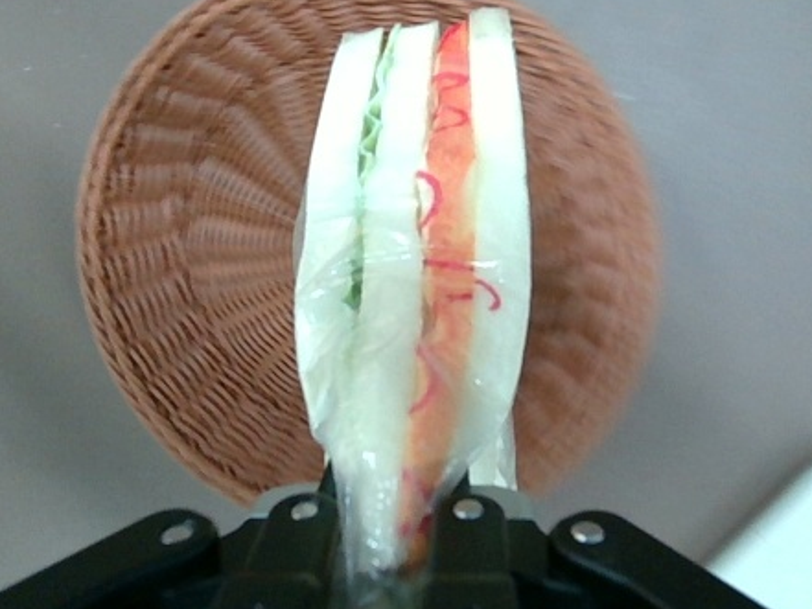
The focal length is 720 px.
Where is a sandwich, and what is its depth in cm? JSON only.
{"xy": [411, 308], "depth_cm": 13.8}
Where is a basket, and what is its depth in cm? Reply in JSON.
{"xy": [183, 252], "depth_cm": 40.5}
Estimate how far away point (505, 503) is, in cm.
12.2
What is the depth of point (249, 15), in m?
0.349
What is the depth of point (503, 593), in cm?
9.0
